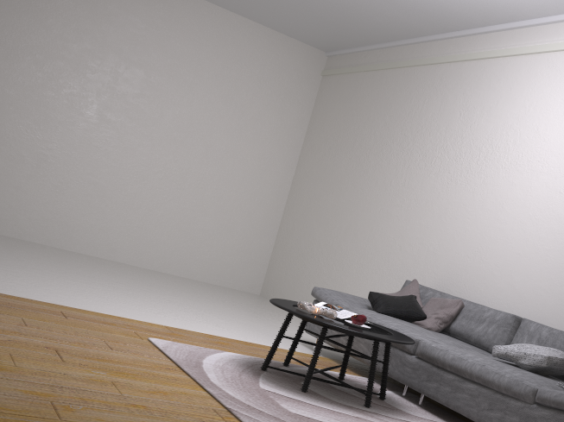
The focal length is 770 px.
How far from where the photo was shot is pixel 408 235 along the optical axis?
24.2 ft

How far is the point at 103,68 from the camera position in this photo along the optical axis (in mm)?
8677

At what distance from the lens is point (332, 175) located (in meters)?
8.96

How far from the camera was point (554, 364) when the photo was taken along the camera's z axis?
15.0ft

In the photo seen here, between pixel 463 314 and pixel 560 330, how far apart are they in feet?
2.42

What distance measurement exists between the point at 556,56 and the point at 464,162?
1.22m

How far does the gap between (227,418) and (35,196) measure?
18.9ft

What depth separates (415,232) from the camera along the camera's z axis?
7291mm

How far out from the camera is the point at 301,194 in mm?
9534

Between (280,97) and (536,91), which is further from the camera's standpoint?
(280,97)

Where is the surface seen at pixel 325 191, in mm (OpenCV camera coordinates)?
(510, -232, 9030)

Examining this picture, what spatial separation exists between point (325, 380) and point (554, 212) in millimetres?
2373

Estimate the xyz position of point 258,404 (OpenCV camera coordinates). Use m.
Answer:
(-0.12, 0.96, 3.76)

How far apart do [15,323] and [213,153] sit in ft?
17.7

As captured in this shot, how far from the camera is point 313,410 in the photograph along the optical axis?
397 cm

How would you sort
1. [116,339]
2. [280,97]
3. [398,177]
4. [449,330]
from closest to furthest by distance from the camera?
[116,339] < [449,330] < [398,177] < [280,97]

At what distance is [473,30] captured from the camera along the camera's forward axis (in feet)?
23.8

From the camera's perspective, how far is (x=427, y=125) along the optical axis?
7.58 meters

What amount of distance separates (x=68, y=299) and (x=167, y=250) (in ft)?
12.3

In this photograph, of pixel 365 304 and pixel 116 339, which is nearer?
pixel 116 339

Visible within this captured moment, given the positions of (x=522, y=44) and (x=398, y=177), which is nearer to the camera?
(x=522, y=44)

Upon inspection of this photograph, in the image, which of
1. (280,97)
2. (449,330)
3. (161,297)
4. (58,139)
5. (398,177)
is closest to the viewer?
(449,330)

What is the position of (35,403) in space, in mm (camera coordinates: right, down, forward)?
(-920, 721, 2863)
